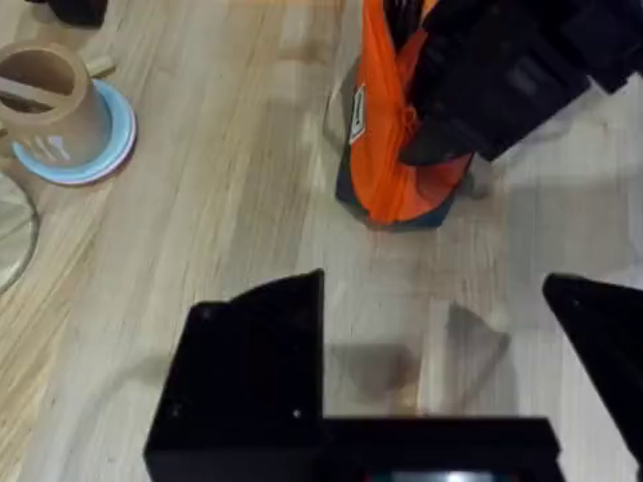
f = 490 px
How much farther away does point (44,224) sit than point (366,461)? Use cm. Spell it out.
Twenty-three centimetres
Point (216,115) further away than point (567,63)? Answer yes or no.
Yes
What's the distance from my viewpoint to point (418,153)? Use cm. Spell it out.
Twenty-five centimetres
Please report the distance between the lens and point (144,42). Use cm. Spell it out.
Thirty-eight centimetres
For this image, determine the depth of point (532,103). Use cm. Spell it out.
Twenty centimetres
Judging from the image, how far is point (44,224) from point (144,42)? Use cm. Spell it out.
Sixteen centimetres
